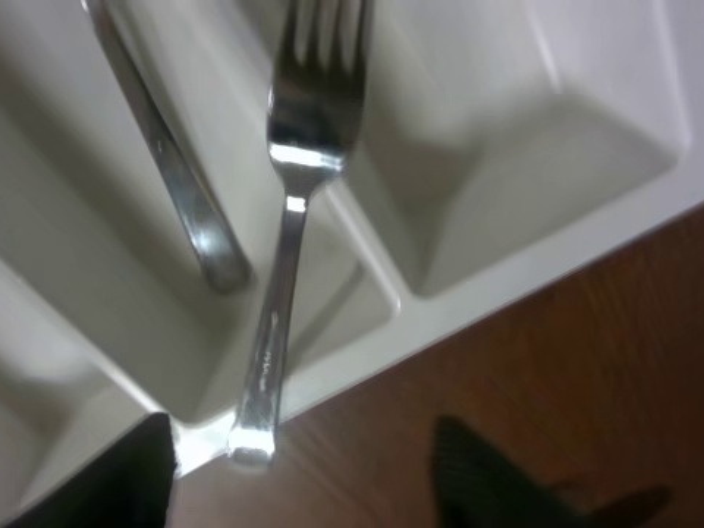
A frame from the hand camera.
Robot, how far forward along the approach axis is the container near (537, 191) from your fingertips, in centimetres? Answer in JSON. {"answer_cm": 9.6}
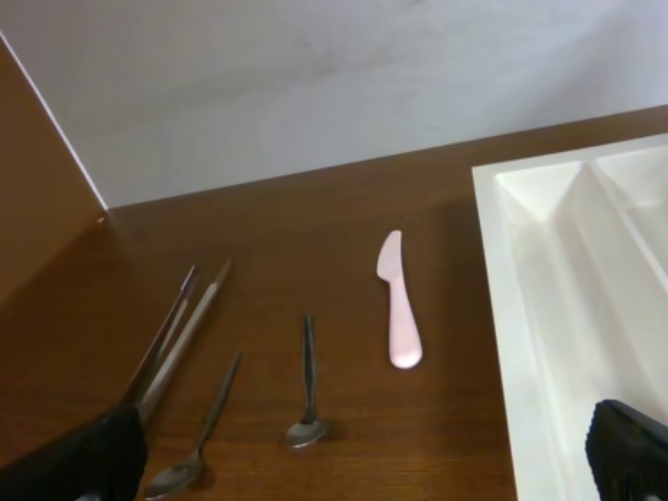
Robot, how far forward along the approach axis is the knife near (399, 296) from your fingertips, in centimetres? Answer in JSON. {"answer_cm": 24.4}
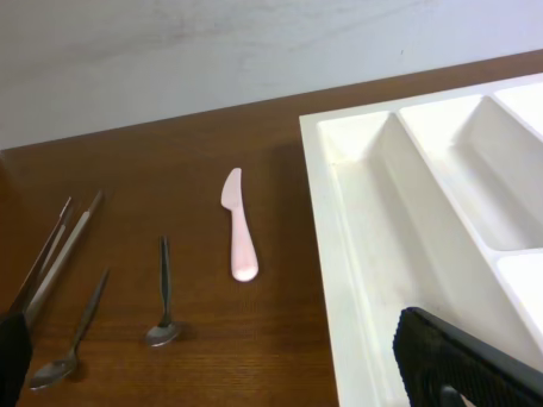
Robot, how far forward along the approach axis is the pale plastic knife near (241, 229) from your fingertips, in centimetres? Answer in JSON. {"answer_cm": 23.3}
